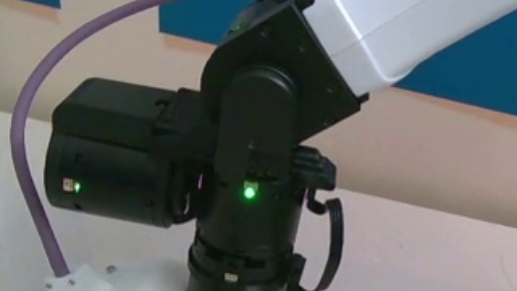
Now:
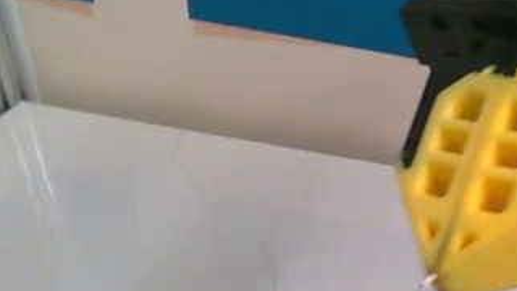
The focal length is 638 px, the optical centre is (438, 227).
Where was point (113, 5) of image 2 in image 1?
[80, 13]
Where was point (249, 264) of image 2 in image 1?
hidden
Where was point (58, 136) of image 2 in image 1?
[9, 143]
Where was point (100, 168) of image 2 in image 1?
hidden
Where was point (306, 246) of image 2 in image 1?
hidden
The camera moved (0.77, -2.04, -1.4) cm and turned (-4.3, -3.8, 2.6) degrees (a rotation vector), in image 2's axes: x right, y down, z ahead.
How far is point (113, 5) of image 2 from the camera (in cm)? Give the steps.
Match in image 1: (80, 13)
Lens distortion: small
Without the rotation = (80, 13) rotated by (4.3, 3.8, -2.6) degrees = (115, -18)
Shift in y = -18 - 5 = -23 px
Pixels from centre = -18 - 227 = -245 px
Depth = (focal length · move down - pixels from centre · move ahead) / shift = (638 · (-2.04) - (-245) · (-1.4)) / (-23) = (-1301.52 - 343) / (-23) = -1644.52 / (-23) = 71.5 cm
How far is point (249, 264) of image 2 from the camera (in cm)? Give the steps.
Match in image 1: hidden, so can't triangulate
Depth ≈ 59.4 cm
